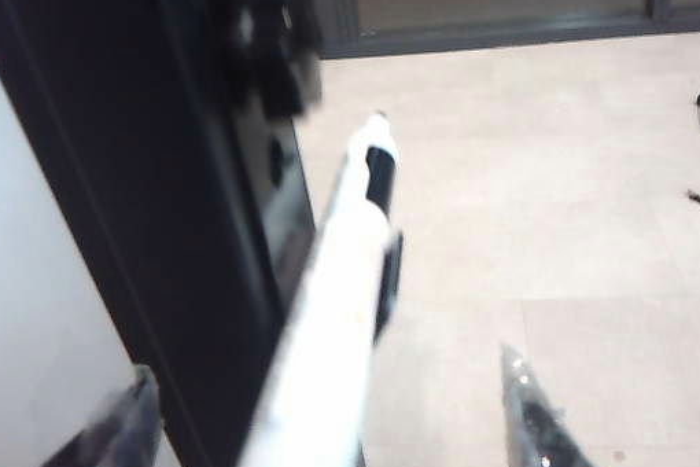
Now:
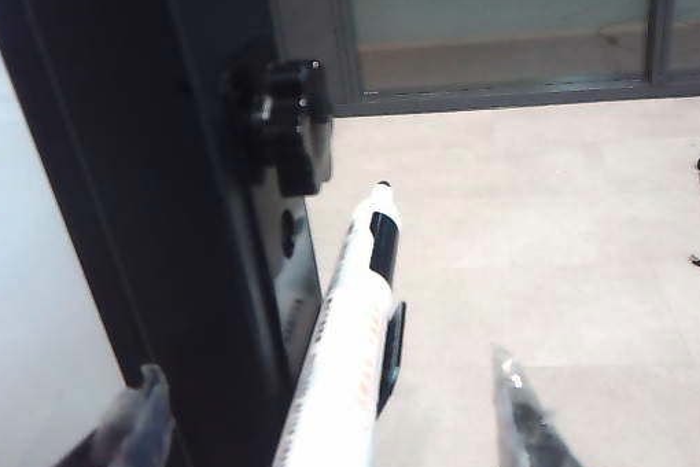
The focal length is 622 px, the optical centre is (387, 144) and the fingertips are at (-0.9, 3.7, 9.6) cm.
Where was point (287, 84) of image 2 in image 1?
[269, 2]
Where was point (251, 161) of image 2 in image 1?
[231, 82]
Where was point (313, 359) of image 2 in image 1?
[305, 287]
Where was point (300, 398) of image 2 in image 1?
[290, 326]
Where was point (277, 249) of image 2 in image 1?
[265, 178]
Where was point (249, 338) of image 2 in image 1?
[235, 270]
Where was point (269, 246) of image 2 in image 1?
[255, 176]
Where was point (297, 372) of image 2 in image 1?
[288, 303]
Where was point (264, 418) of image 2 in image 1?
[253, 352]
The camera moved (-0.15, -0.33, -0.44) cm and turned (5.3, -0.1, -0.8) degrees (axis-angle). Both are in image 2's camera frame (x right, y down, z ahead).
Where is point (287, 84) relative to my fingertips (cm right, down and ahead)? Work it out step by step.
Same point in image 1: (269, 2)
Lens distortion: small
With the camera's turn undone = (269, 2) rotated by (-5.3, 0.1, 0.8) degrees = (274, 60)
Disparity in y = 60 − 84 = -24 px
Pixels from centre = 60 − 144 = -84 px
Depth = (focal length × move down − pixels from centre × move ahead) / disparity = (622 × (-0.33) − (-84) × (-0.44)) / (-24) = (-205.26 − 36.96) / (-24) = -242.22 / (-24) = 10.1 cm
Right of the camera = (x − centre x) × depth / focal length = (287 − 387) × 10.1 / 622 = -1.6 cm
Down from the camera = (y − centre y) × depth / focal length = (84 − 144) × 10.1 / 622 = -1.0 cm
From the fingertips = (right, down, depth) − fingertips = (-1.6, -1.0, 10.1) − (-0.9, 3.7, 9.6) = (-0.7, -4.7, 0.5) cm
Between the fingers? no
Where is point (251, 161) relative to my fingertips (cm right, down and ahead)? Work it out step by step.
Same point in image 1: (231, 82)
Lens distortion: small
With the camera's turn undone = (231, 82) rotated by (-5.3, 0.1, 0.8) degrees = (233, 138)
Disparity in y = 138 − 161 = -23 px
Pixels from centre = 138 − 144 = -6 px
Depth = (focal length × move down − pixels from centre × move ahead) / disparity = (622 × (-0.33) − (-6) × (-0.44)) / (-23) = (-205.26 − 2.64) / (-23) = -207.9 / (-23) = 9.0 cm
Right of the camera = (x − centre x) × depth / focal length = (251 − 387) × 9.0 / 622 = -2.0 cm
Down from the camera = (y − centre y) × depth / focal length = (161 − 144) × 9.0 / 622 = 0.2 cm
From the fingertips = (right, down, depth) − fingertips = (-2.0, 0.2, 9.0) − (-0.9, 3.7, 9.6) = (-1.1, -3.5, -0.6) cm
Between the fingers? no
